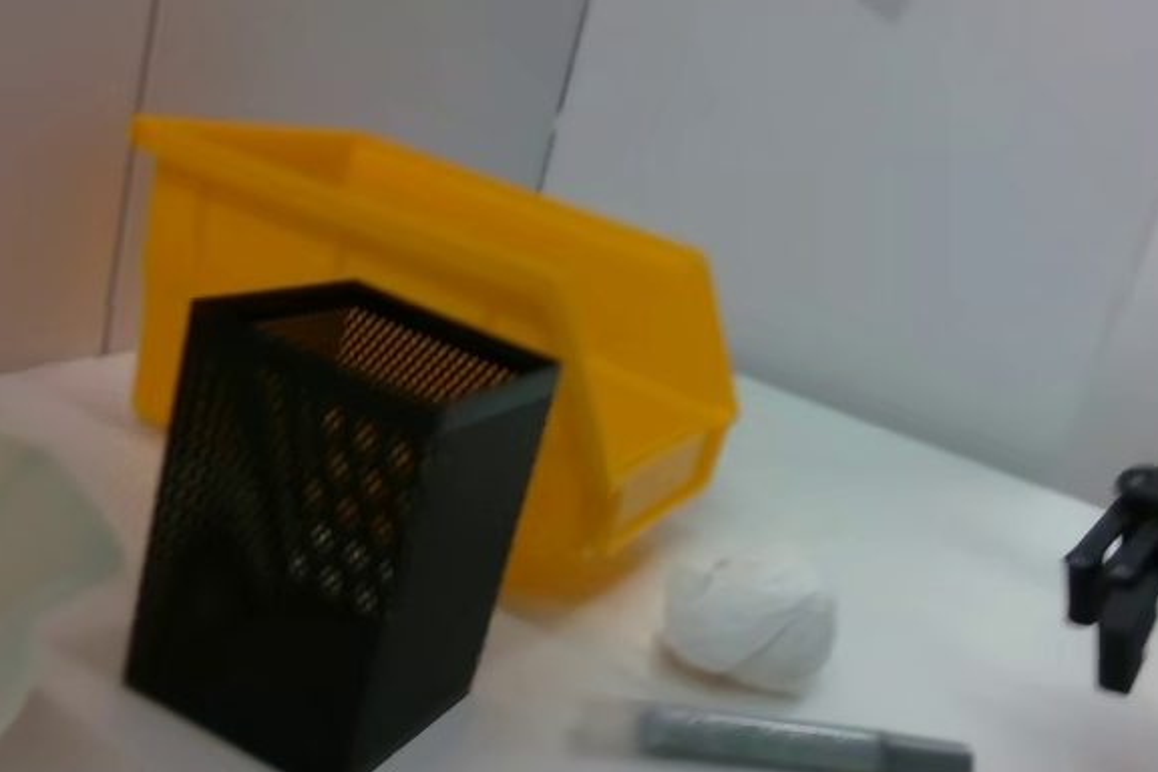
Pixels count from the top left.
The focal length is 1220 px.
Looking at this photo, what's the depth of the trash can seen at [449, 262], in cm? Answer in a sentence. The camera sees the trash can seen at [449, 262] at a depth of 41.2cm.
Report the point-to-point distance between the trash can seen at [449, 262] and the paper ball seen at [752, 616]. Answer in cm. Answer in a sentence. distance from the trash can seen at [449, 262] to the paper ball seen at [752, 616] is roughly 15.5cm
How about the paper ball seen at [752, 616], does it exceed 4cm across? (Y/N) Y
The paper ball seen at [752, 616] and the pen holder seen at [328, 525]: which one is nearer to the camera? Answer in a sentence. Of the paper ball seen at [752, 616] and the pen holder seen at [328, 525], nearest the camera position is the pen holder.
